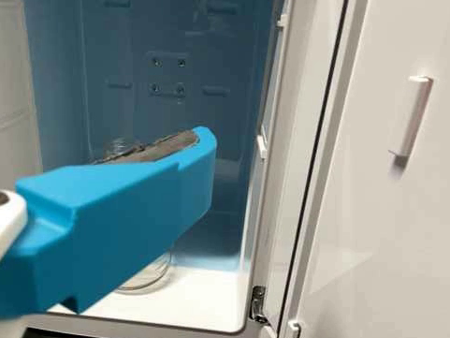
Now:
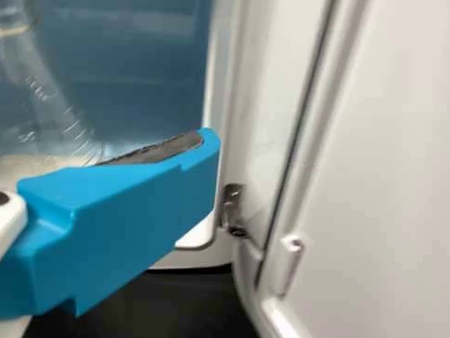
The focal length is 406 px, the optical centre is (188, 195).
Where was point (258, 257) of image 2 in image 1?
[274, 337]
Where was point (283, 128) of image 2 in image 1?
[287, 251]
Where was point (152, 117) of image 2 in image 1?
[205, 237]
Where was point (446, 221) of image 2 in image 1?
[363, 305]
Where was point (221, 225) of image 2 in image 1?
[250, 316]
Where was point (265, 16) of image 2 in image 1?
[277, 189]
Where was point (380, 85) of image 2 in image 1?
[331, 233]
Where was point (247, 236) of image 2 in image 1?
[267, 323]
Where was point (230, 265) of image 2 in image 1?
out of view
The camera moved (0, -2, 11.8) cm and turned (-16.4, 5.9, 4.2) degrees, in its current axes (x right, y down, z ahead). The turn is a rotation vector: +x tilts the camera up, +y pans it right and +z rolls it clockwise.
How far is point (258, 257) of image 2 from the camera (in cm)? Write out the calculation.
Same point in image 1: (274, 337)
Lens distortion: small
With the camera's turn undone = (274, 337) rotated by (16.4, -5.9, -4.2) degrees = (233, 210)
Parallax in y = 210 − 257 = -47 px
Pixels from centre = 210 − 195 = 15 px
Depth = (focal length × move down − pixels from centre × move ahead) / parallax = (406 × (-2) − 15 × 11.8) / (-47) = (-812 − 177) / (-47) = -989 / (-47) = 21.0 cm
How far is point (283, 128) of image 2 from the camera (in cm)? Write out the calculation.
Same point in image 1: (287, 251)
Lens distortion: small
With the camera's turn undone = (287, 251) rotated by (16.4, -5.9, -4.2) degrees = (243, 128)
Parallax in x = 243 − 283 = -40 px
Pixels from centre = 243 − 188 = 55 px
Depth = (focal length × move right − pixels from centre × move ahead) / parallax = (406 × 0 − 55 × 11.8) / (-40) = (0 − 649) / (-40) = -649 / (-40) = 16.2 cm
